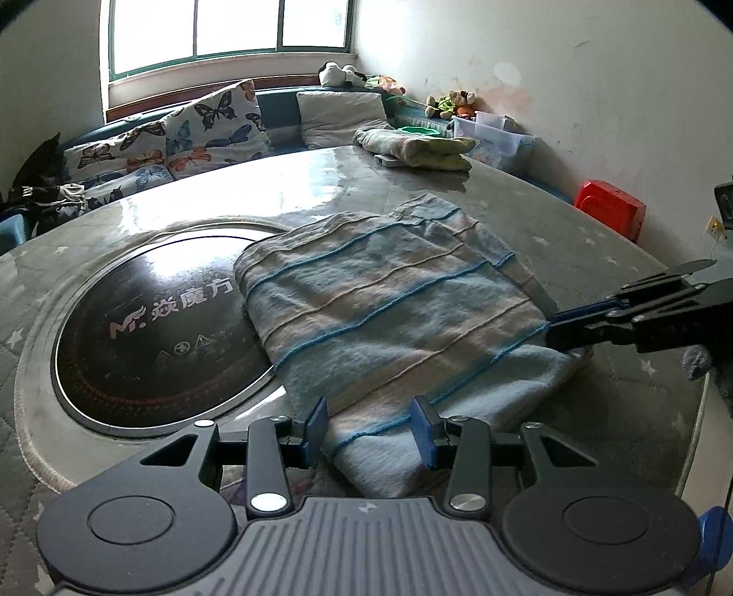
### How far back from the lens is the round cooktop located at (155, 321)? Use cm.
23.0 cm

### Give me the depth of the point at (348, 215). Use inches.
10.7 in

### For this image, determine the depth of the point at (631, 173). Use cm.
114.7 cm

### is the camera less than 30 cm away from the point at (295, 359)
Yes

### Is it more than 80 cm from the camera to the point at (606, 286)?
No

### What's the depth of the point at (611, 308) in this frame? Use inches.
7.5 in

